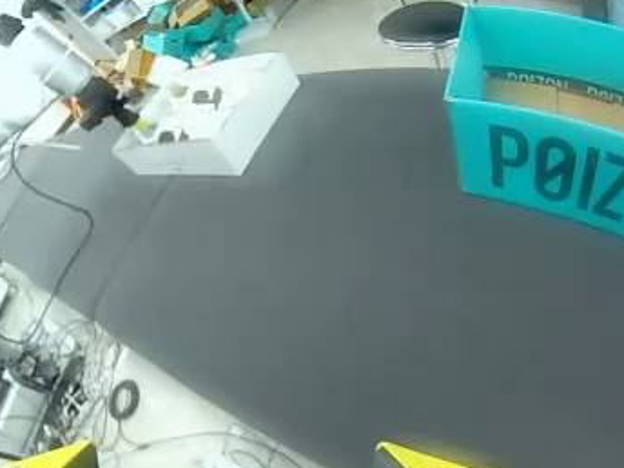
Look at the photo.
Between the spot at pixel (369, 11) and the spot at pixel (26, 419), the greater distance from the camera belongs to the spot at pixel (369, 11).
Between the spot at pixel (488, 42) and the spot at pixel (102, 341), the greater distance from the camera belongs to the spot at pixel (102, 341).
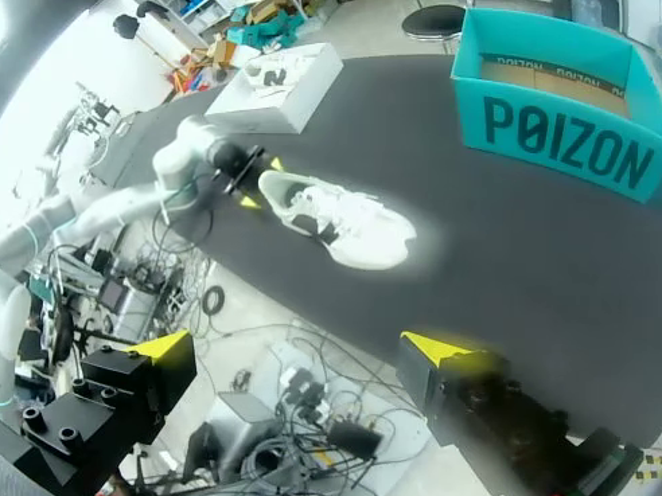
Between the sneaker at (343, 221) and the spot at pixel (343, 43), the greater distance from the camera belongs to the spot at pixel (343, 43).
Between the spot at pixel (100, 312) and the spot at pixel (476, 344), the greater distance from the camera belongs to the spot at pixel (100, 312).
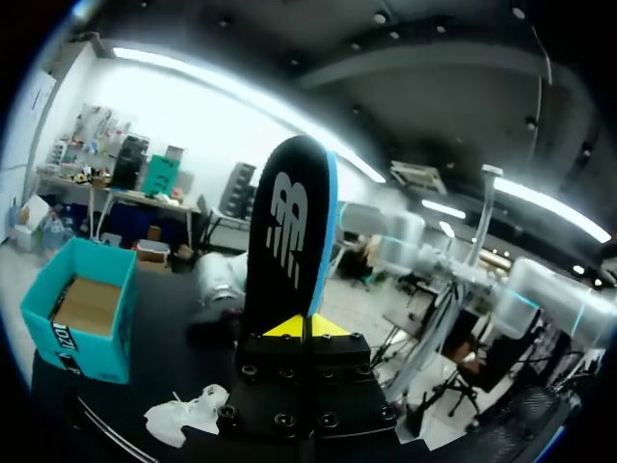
Between the spot at pixel (218, 84) and the spot at pixel (365, 286), the greater distance from the camera belongs to the spot at pixel (365, 286).
Between the spot at pixel (394, 353) and the spot at pixel (433, 129), the greater distance from the camera belongs to the spot at pixel (433, 129).
